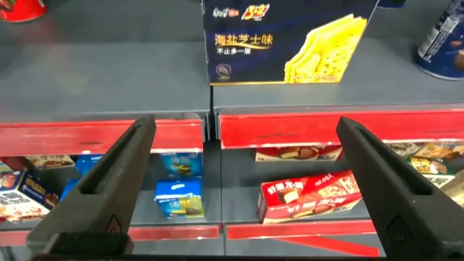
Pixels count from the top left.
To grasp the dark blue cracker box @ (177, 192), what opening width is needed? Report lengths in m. around 0.090 m
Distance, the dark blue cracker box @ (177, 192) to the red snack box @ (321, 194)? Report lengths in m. around 0.284 m
